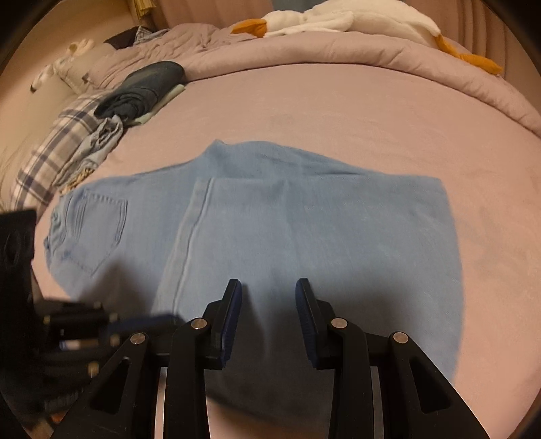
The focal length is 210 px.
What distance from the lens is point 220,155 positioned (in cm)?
18.0

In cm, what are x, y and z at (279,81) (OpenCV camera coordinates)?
(1.7, -27.7, 31.3)

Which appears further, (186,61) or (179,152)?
(186,61)

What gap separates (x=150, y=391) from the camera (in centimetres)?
4.5

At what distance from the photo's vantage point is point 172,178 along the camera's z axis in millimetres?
191

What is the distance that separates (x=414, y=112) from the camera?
195 millimetres

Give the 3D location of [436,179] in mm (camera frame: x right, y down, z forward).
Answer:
(135, -42, 125)

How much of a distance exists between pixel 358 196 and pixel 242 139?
0.153m

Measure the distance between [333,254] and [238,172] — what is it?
0.100 meters

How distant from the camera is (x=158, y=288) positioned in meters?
0.136

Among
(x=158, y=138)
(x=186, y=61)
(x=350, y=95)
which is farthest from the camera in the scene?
(x=186, y=61)

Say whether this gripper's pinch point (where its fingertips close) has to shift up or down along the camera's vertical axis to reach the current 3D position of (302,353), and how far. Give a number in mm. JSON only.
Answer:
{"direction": "down", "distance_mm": 30}

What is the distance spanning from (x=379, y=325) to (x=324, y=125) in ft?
0.669

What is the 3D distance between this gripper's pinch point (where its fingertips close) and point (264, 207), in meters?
0.056

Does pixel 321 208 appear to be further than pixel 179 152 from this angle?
No

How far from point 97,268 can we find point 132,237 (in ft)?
0.194

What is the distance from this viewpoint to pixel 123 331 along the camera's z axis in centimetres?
9.1

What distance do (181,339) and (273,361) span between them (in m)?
0.059

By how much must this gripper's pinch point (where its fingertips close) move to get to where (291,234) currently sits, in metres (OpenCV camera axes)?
(0.013, -0.034, 0.004)

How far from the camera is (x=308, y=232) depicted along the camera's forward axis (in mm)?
131

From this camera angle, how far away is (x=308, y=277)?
0.391 feet

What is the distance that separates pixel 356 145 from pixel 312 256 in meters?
0.129

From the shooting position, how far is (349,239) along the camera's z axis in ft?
0.400

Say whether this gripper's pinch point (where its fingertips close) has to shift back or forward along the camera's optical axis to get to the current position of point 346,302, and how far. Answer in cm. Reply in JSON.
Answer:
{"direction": "back", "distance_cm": 2.3}

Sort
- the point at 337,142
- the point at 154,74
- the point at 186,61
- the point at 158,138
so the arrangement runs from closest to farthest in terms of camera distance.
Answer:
the point at 337,142 < the point at 158,138 < the point at 154,74 < the point at 186,61

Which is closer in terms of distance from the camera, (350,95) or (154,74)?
(350,95)

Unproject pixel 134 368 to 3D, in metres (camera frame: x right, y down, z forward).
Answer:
(-0.044, 0.044, 0.045)
